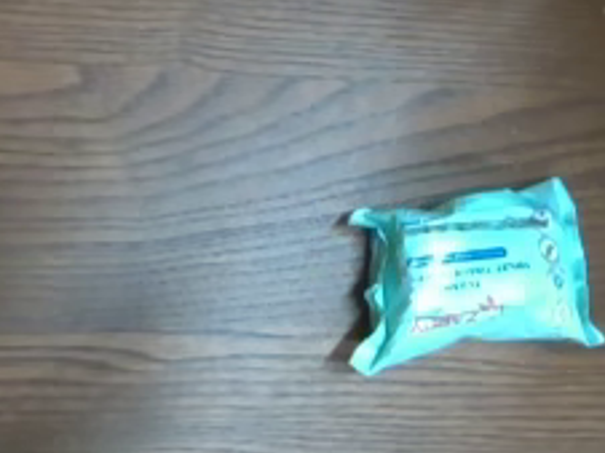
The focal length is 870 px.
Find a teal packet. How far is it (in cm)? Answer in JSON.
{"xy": [480, 277], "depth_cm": 39.2}
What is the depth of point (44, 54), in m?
0.405
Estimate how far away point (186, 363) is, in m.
0.400
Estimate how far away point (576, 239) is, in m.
0.425
